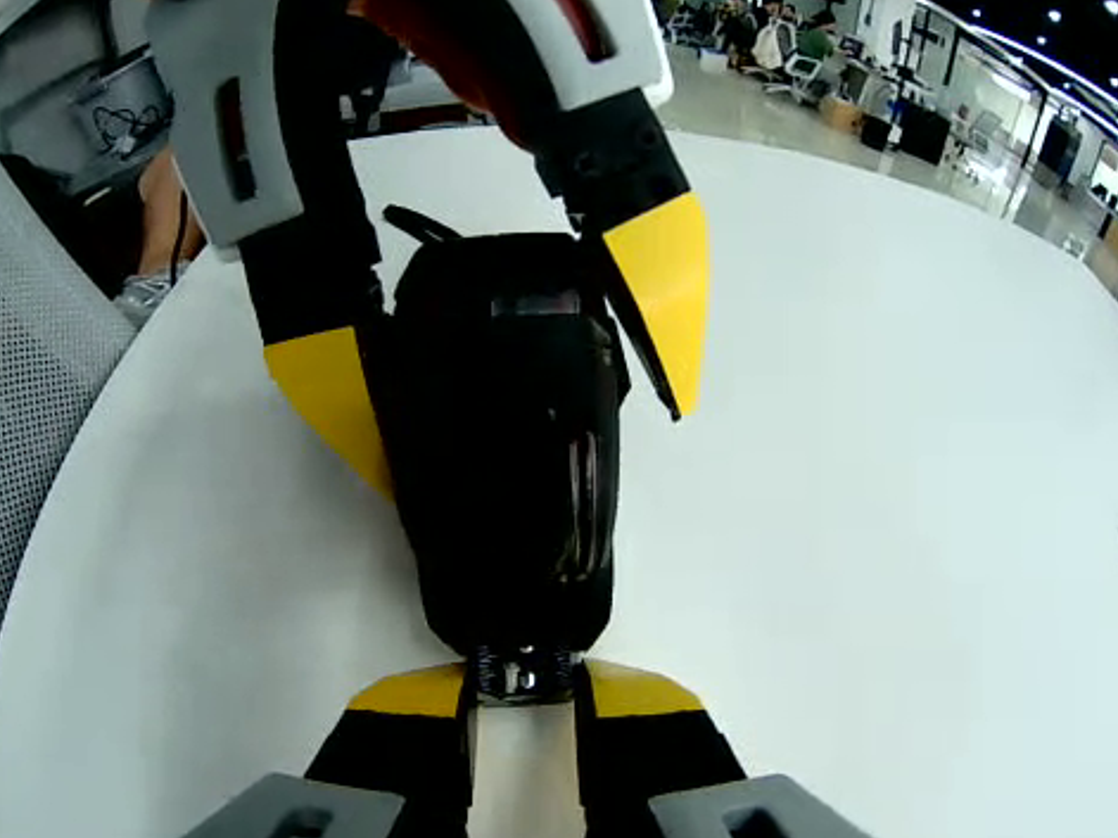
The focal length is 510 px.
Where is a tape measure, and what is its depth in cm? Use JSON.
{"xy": [511, 437], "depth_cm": 9.1}
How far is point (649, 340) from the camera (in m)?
0.101
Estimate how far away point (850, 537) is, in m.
0.142
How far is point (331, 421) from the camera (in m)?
0.104
